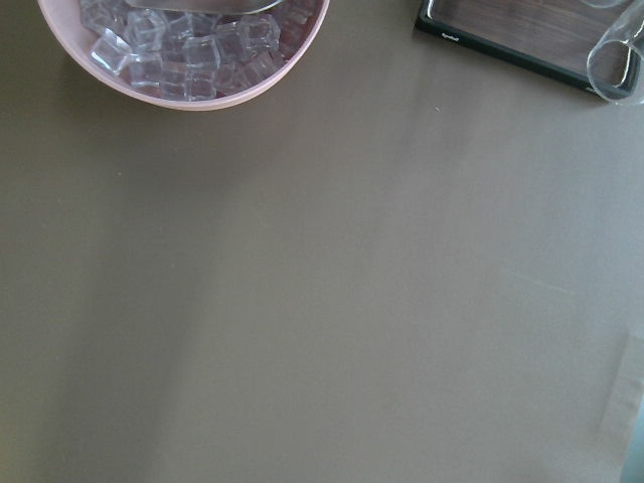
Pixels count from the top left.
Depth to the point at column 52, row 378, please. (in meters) Roughly 0.390 meters
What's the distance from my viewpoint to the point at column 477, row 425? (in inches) Roughly 16.7 inches
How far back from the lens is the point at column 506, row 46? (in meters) Roughly 0.424 meters
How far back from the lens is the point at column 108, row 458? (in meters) Roughly 0.393 meters
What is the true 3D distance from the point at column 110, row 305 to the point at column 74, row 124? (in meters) Roughly 0.156 meters
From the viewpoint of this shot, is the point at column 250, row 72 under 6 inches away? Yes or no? No
